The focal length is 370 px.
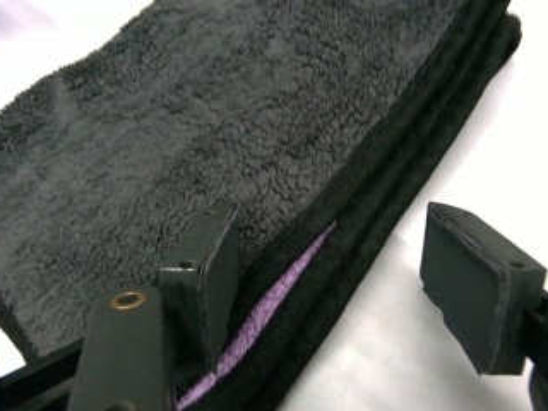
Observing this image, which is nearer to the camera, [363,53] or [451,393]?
[451,393]

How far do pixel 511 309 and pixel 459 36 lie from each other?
104 mm

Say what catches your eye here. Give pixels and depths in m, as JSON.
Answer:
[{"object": "towel", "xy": [194, 146], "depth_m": 0.140}, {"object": "purple strip", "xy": [269, 302], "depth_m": 0.104}]

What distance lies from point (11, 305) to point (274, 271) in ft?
0.316

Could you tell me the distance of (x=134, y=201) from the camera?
13.5 cm

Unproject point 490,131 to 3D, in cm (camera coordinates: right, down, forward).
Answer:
(8.1, -2.8, 13.4)

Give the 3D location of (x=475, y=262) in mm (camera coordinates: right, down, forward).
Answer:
(38, 11, 68)

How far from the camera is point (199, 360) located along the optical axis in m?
0.068

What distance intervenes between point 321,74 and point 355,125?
27 mm

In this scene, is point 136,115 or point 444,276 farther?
point 136,115

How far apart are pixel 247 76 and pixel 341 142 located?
50 mm

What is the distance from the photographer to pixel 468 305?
0.236 feet

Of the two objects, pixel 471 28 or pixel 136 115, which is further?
pixel 136 115

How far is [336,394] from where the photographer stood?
106 millimetres

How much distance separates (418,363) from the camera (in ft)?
0.342

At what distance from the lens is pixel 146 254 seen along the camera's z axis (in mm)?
112

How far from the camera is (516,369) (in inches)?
2.55

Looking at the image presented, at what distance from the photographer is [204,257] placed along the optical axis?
69mm
